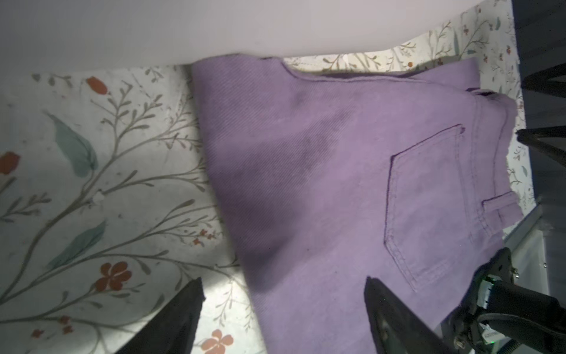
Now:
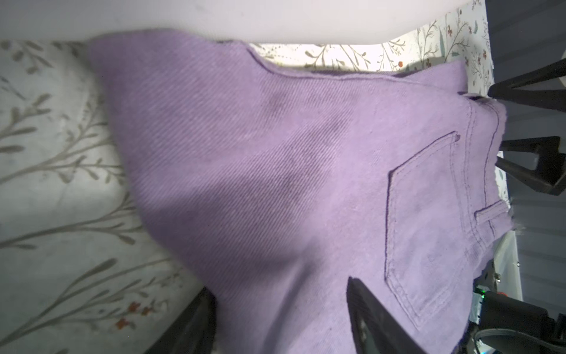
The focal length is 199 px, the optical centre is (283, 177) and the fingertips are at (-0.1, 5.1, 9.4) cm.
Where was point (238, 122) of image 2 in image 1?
[274, 111]
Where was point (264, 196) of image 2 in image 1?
[287, 165]
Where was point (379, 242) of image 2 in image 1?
[379, 212]
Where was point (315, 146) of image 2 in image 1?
[326, 131]
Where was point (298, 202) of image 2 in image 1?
[310, 170]
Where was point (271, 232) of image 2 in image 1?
[290, 189]
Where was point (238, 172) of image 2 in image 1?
[270, 146]
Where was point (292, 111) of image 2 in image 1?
[310, 105]
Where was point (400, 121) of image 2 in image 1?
[401, 114]
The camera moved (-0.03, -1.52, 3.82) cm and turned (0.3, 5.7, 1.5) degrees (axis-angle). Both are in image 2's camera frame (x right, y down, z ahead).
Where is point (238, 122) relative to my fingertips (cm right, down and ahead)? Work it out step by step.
In image 1: (274, 111)
Lens distortion: small, but non-square pixels can throw off triangulation
Depth: about 8.1 cm
Right of the camera = (x - centre x) * depth / focal length = (238 - 283) * 8.1 / 199 = -1.8 cm
Down from the camera = (y - centre y) * depth / focal length = (122 - 177) * 8.1 / 199 = -2.2 cm
Offset = (right, down, depth) - fingertips = (-1.8, -2.2, 8.1) - (-0.1, 5.1, 9.4) = (-1.7, -7.3, -1.3) cm
Between the fingers? no
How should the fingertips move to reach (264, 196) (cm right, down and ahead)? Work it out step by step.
In image 1: (287, 165)
Lens distortion: small
Corrected for the turn = (287, 165) rotated by (-0.3, -5.7, -1.5) degrees = (267, 166)
Disparity in y = 166 - 196 = -30 px
Pixels from centre = 166 - 177 = -11 px
Depth = (focal length * move down - pixels from centre * move ahead) / disparity = (199 * (-1.52) - (-11) * 3.82) / (-30) = (-302.48 - (-42.02)) / (-30) = -260.46 / (-30) = 8.7 cm
Right of the camera = (x - centre x) * depth / focal length = (264 - 283) * 8.7 / 199 = -0.8 cm
Down from the camera = (y - centre y) * depth / focal length = (196 - 177) * 8.7 / 199 = 0.8 cm
Offset = (right, down, depth) - fingertips = (-0.8, 0.8, 8.7) - (-0.1, 5.1, 9.4) = (-0.7, -4.3, -0.7) cm
Between the fingers? no
